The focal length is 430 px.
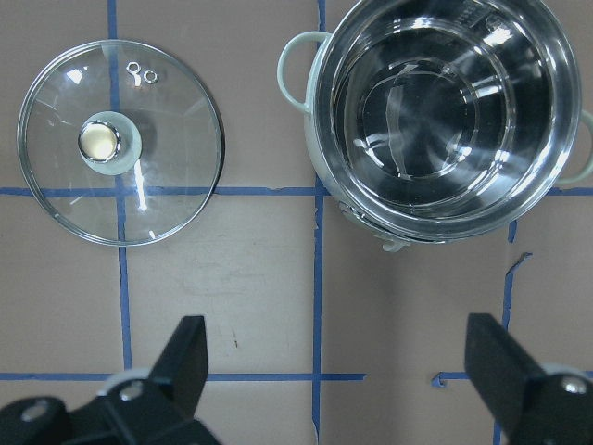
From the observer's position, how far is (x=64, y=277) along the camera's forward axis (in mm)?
530

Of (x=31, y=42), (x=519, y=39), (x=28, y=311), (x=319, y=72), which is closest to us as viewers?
(x=319, y=72)

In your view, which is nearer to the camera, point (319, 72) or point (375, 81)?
point (319, 72)

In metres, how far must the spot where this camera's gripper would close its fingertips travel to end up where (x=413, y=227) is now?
0.256

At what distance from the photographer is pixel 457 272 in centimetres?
53.9

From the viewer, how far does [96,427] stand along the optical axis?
0.094 m

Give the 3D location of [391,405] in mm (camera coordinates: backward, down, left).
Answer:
(-560, 239, -113)

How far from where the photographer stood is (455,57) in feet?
1.478

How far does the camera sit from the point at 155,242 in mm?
526

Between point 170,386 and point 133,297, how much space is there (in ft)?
1.523

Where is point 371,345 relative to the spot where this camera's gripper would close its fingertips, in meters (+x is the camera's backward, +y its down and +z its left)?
(-0.390, 0.119, -0.074)

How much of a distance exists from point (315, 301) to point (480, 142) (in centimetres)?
26.6

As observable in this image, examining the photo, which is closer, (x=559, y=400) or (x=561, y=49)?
(x=559, y=400)

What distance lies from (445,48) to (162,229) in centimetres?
37.6

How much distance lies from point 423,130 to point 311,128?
0.514 ft

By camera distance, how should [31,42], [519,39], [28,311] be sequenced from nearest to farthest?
[519,39], [31,42], [28,311]

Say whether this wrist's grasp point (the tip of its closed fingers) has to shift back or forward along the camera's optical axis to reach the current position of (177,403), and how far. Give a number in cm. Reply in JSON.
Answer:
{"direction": "back", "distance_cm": 4.8}

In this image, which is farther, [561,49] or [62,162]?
[62,162]

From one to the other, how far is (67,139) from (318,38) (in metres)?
0.324

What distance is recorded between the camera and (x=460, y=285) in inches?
21.31

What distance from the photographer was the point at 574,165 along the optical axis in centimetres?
52.4

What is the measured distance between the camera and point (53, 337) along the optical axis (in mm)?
539

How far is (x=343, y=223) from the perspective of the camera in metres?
0.528

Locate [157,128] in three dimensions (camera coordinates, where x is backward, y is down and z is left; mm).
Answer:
(-508, -109, 171)

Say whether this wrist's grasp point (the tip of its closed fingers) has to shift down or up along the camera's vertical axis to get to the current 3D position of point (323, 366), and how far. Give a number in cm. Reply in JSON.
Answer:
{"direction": "down", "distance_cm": 14.7}

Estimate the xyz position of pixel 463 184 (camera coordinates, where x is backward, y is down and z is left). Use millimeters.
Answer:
(-464, -40, -171)

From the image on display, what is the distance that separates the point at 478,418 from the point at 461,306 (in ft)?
0.508
